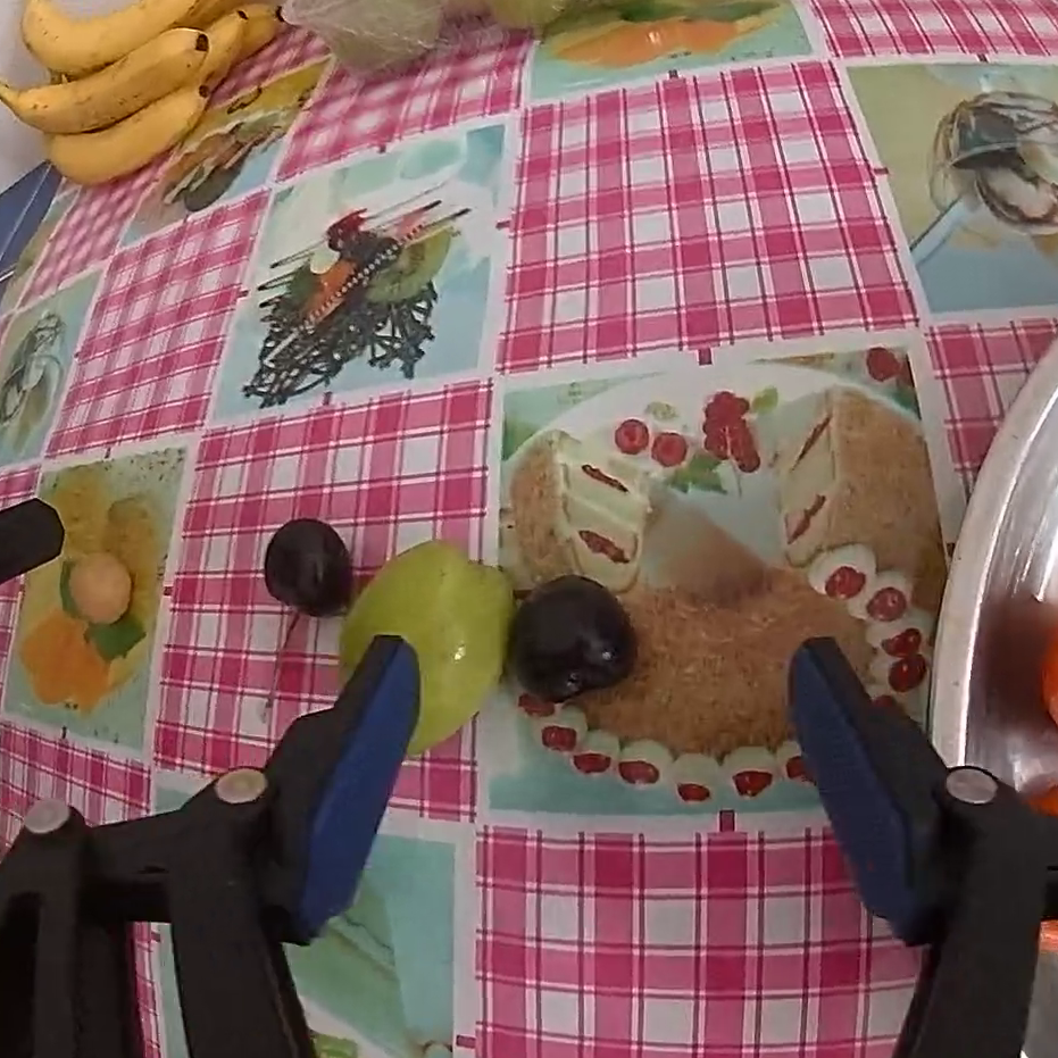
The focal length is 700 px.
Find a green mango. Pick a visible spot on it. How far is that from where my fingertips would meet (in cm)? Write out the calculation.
Where the fingertips would meet: at (604, 662), depth ≈ 12.9 cm
Green mango: at (433, 599), depth ≈ 14.3 cm
Ahead = object depth - fingertip depth = 14.3 - 12.9 = 1.4 cm
Right of the fingertips ≈ -3.6 cm
Down from the fingertips ≈ -0.9 cm
Total distance = √(ahead² + right² + down²) = √(1.4² + (-3.6)² + (-0.9)²) = 4.0 cm
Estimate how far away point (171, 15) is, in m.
0.289
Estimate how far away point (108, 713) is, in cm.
19.4
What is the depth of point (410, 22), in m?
0.252
